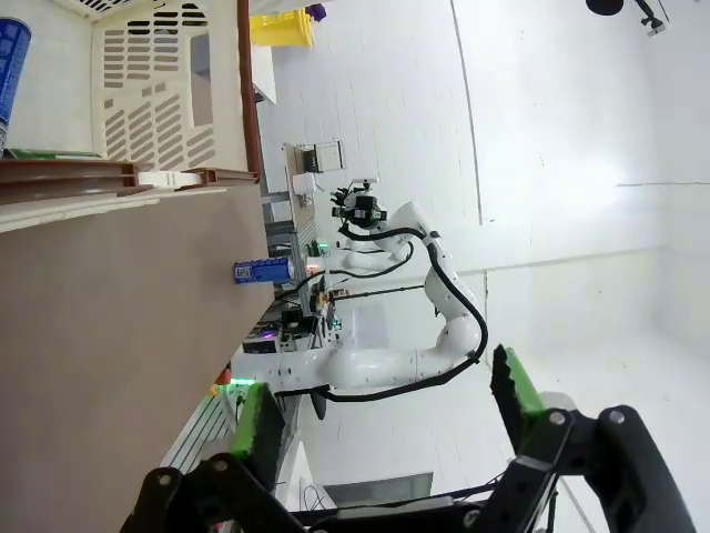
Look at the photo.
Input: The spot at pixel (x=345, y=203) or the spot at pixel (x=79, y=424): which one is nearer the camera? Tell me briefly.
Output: The closer one is the spot at pixel (x=79, y=424).
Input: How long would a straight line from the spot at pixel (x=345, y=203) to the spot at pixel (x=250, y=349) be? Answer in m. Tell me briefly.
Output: Best guess: 2.24 m.
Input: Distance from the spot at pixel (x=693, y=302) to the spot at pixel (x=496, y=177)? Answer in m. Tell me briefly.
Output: Looks like 2.99 m.
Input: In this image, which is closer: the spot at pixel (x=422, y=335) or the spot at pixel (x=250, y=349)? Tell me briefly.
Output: It looks like the spot at pixel (x=250, y=349) is nearer.
